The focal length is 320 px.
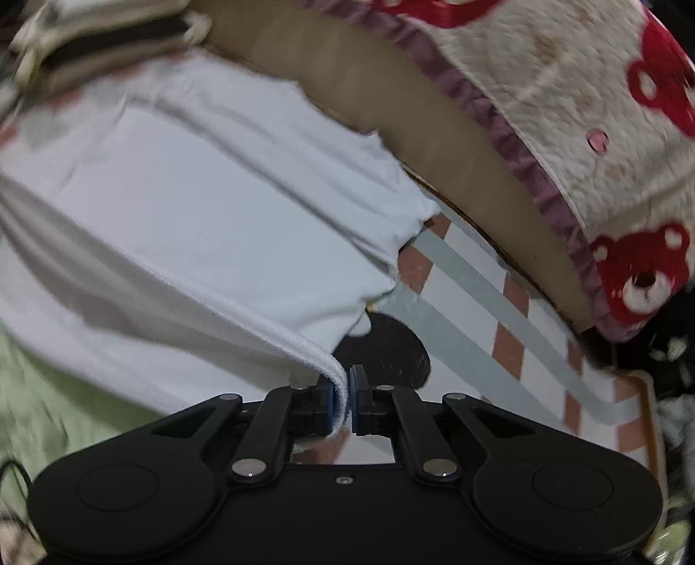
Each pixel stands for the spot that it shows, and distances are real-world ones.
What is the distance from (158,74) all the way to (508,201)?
0.680 meters

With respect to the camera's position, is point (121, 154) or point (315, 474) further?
point (121, 154)

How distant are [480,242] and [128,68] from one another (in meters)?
0.754

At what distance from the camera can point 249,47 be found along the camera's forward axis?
0.499 meters

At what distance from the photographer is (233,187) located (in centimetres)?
35.0

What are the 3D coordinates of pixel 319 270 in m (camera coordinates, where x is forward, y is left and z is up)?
(0.347, 0.025, 0.033)

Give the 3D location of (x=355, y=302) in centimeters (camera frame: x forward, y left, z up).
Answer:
(34.7, -1.4, -0.1)

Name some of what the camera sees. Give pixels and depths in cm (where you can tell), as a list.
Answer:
- bear-print quilt (608,131)
- cardboard sheet (391,100): 47.4 cm
- mat (500,304): 46.8 cm

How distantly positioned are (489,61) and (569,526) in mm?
536

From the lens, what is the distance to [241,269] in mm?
305

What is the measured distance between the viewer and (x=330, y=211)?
382mm

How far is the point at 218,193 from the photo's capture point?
13.29 inches

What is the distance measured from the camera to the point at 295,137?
0.446 metres

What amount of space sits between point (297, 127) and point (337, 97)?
4.98 inches

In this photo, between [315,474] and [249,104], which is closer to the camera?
[315,474]

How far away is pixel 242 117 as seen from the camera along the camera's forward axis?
0.420 metres

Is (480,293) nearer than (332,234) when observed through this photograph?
No

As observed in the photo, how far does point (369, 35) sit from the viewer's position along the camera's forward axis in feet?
1.322
